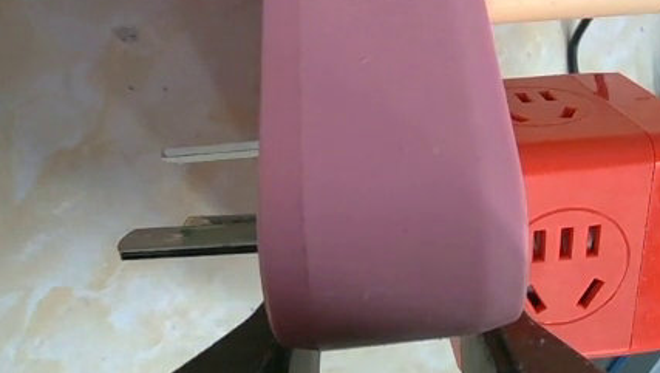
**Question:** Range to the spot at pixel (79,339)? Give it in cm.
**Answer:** 17.8 cm

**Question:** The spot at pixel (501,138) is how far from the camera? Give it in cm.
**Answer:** 9.2 cm

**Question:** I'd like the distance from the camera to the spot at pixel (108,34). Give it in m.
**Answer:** 0.153 m

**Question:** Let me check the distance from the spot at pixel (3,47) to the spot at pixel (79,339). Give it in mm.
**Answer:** 77 mm

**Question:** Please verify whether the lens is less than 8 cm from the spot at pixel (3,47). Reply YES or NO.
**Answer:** NO

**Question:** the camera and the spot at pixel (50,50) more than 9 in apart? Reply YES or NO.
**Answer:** NO

